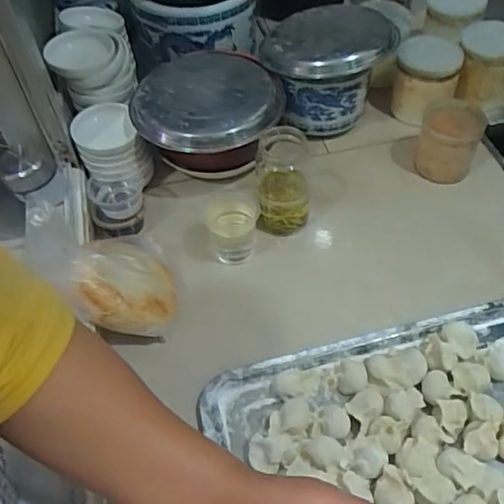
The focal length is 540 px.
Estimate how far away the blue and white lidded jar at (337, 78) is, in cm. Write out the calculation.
Endpoints: (257, 51), (396, 51)
True span ≈ 21.2 cm
Span in the image = 396 − 257 = 139 px
Distance from the camera = focal length × true span / span in the image = 540 × 21.2 / 139 = 82.4 cm
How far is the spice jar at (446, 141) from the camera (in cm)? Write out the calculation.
Endpoints: (462, 100), (433, 182)
True span ≈ 12.7 cm
Span in the image = √((462 − 433)² + (182 − 100)²) = 87 px
Distance from the camera = focal length × true span / span in the image = 540 × 12.7 / 87 = 78.8 cm
